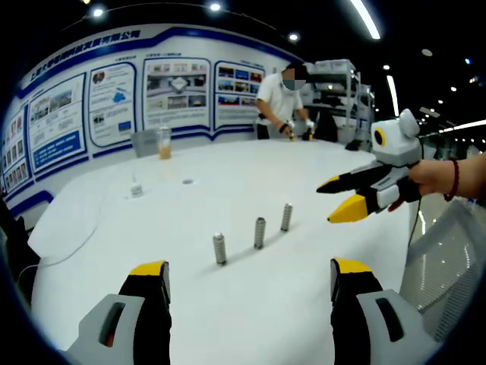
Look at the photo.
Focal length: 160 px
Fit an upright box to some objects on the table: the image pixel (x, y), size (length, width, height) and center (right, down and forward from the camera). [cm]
silver metal spring: [218, 239]; [1.4, 0.7, 5.6]; [-3.2, 9.7, 20.9] cm
silver metal spring: [260, 223]; [1.5, 0.6, 5.6]; [2.6, 8.3, 24.2] cm

